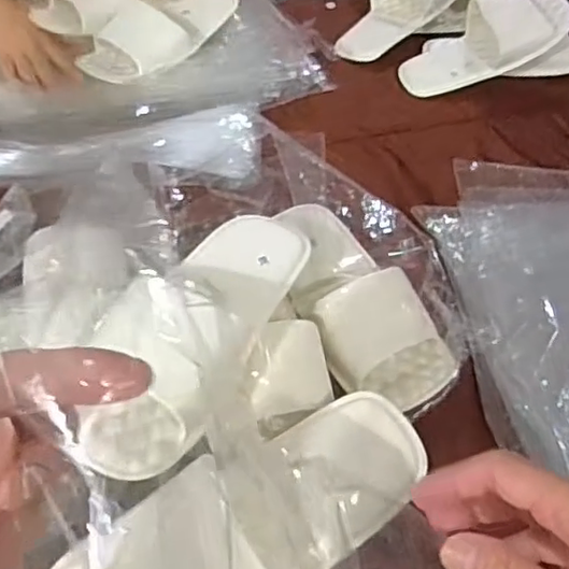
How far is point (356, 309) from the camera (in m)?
0.552
